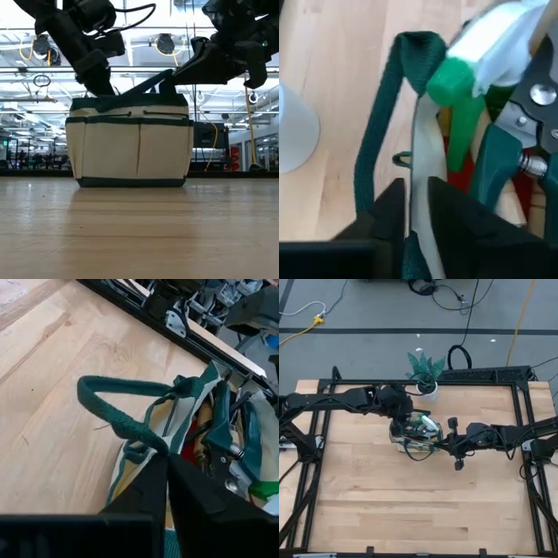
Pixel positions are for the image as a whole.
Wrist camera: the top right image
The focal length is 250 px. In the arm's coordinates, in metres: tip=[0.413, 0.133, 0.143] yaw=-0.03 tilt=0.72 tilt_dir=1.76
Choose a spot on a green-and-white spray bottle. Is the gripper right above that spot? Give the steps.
Green-and-white spray bottle: pixel (482, 46)
Going straight down, the gripper lands at: (414, 187)
Offset right in the picture ~ 0.030 m
Offset up in the picture ~ 0.045 m
Picture right, in the arm's axes = (cos(yaw), sin(yaw)) = (cos(-0.03), sin(-0.03)) = (1.000, -0.030)
Picture up, in the arm's axes = (-sin(yaw), cos(yaw)) = (0.030, 1.000)
Move = offset right * picture right + offset up * picture up = 0.030 * (1.000, -0.030) + 0.045 * (0.030, 1.000) = (0.031, 0.044) m
Goal = tip + move = (0.413, 0.133) + (0.031, 0.044) = (0.444, 0.177) m
Length of the move = sqrt(0.031**2 + 0.044**2) = 0.054 m
Lined up (within 0.02 m)? 0.054 >= 0.02, so no
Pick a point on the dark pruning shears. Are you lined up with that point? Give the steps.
Dark pruning shears: pixel (542, 155)
Going straight down, the gripper lands at: (414, 187)
Offset right in the picture ~ 0.061 m
Offset up in the picture ~ 0.016 m
Picture right, in the arm's axes = (cos(yaw), sin(yaw)) = (cos(-0.03), sin(-0.03)) = (1.000, -0.030)
Picture up, in the arm's axes = (-sin(yaw), cos(yaw)) = (0.030, 1.000)
Move = offset right * picture right + offset up * picture up = 0.061 * (1.000, -0.030) + 0.016 * (0.030, 1.000) = (0.061, 0.014) m
Goal = tip + move = (0.413, 0.133) + (0.061, 0.014) = (0.474, 0.147) m
Length of the move = sqrt(0.061**2 + 0.014**2) = 0.063 m
Lined up (within 0.02 m)? 0.063 >= 0.02, so no
